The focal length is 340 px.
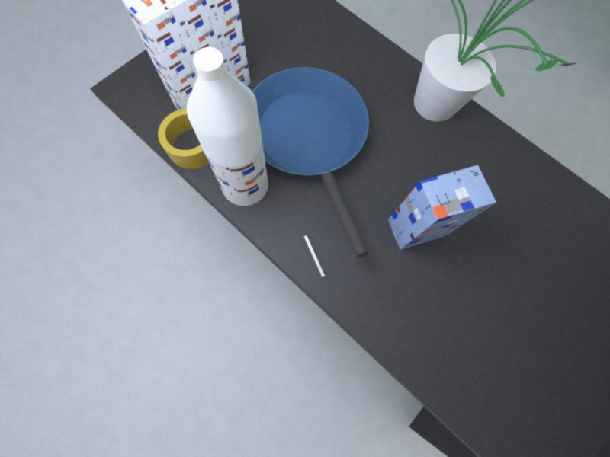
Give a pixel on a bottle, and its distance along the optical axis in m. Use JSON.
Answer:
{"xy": [228, 129], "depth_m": 0.417}

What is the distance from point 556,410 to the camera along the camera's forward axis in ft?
1.838

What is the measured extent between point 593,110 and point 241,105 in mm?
1816

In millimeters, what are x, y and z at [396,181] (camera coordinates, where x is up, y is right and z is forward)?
(92, 180, 673)

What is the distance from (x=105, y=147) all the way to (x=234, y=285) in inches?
30.61

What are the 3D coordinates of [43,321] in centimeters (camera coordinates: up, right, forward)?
(-31.9, -89.6, 117.8)

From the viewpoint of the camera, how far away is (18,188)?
1.318 metres

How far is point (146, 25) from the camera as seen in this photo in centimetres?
47.7

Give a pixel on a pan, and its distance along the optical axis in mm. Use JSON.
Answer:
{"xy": [313, 130], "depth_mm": 695}

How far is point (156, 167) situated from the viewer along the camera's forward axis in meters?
1.368

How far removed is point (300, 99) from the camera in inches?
28.20

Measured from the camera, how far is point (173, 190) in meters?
1.343

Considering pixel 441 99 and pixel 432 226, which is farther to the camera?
pixel 441 99

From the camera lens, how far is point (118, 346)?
116.3 centimetres

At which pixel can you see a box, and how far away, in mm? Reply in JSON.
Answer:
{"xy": [441, 206], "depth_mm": 475}

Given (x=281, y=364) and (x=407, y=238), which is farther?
(x=281, y=364)

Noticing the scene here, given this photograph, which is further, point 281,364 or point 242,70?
point 281,364

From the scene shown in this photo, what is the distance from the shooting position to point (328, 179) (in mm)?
617

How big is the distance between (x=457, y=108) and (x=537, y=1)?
1.651 meters

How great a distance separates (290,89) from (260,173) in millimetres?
252
